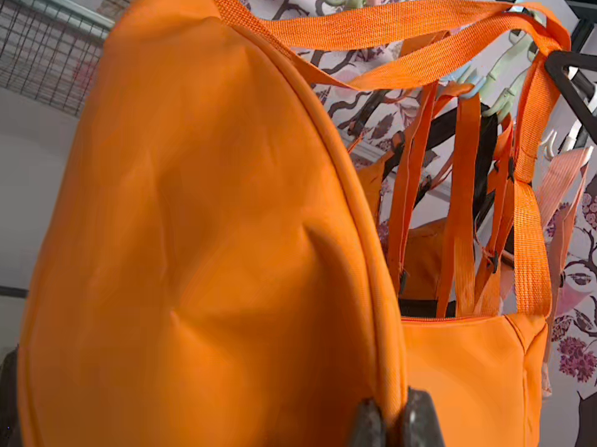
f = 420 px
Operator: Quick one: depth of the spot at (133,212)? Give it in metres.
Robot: Roughly 0.125m
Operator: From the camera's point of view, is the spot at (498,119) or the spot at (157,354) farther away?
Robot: The spot at (498,119)
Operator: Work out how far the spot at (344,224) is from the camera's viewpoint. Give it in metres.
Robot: Roughly 0.098m
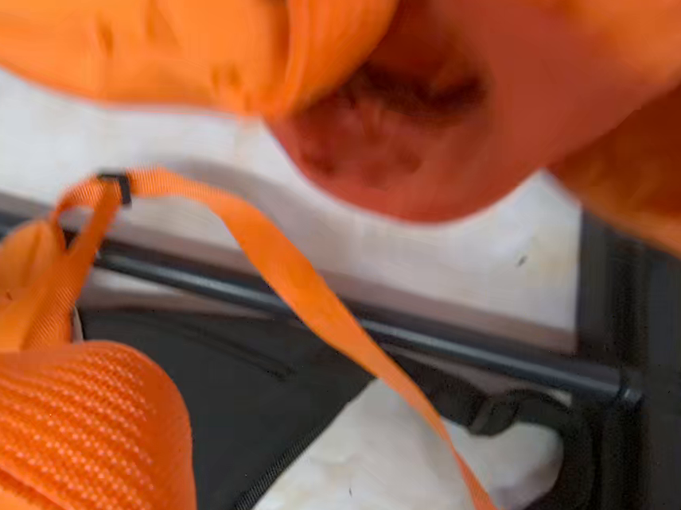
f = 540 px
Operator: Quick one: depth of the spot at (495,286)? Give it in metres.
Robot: Roughly 0.348m
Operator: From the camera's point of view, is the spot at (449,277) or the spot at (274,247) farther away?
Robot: The spot at (449,277)
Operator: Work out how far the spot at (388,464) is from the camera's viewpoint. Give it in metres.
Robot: Roughly 0.294m
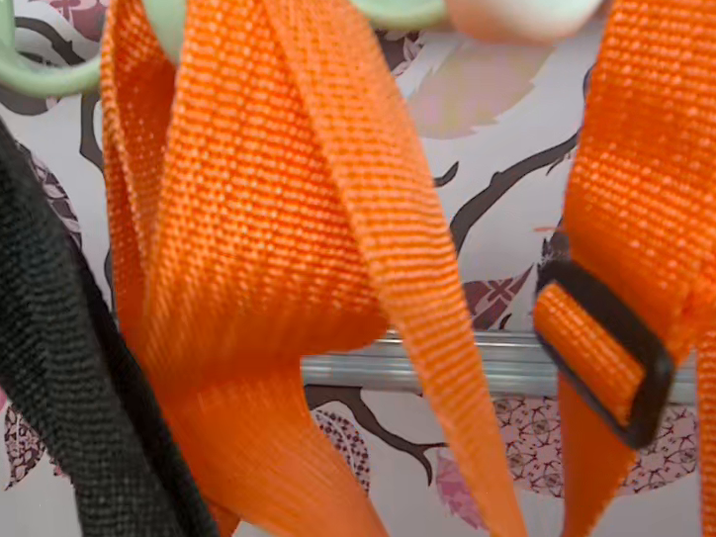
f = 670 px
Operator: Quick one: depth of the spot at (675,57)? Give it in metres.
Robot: Roughly 0.109m
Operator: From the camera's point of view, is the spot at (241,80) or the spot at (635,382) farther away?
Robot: The spot at (635,382)
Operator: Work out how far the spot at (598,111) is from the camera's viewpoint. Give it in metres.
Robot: Roughly 0.118m
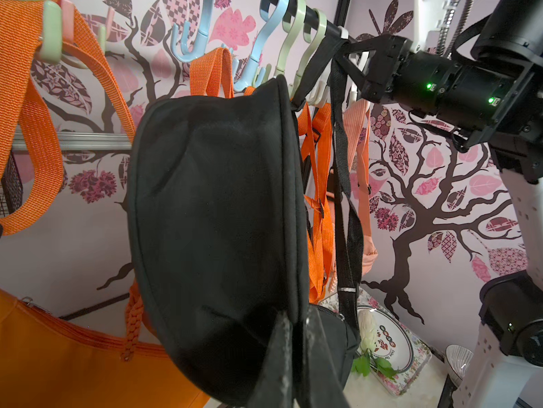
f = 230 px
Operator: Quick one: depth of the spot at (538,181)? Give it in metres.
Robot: Roughly 0.221m
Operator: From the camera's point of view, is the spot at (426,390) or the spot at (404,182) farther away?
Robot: The spot at (404,182)
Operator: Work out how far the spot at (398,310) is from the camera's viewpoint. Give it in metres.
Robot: Roughly 0.816m
